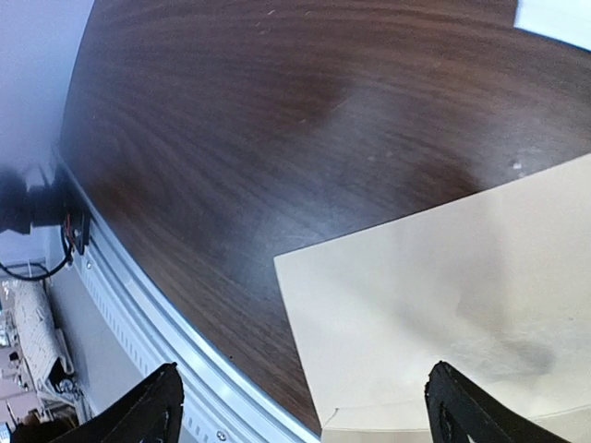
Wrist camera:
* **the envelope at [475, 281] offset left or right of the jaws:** Right: 2.8 inches
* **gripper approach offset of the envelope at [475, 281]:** 1.3 inches
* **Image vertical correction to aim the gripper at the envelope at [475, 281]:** Up
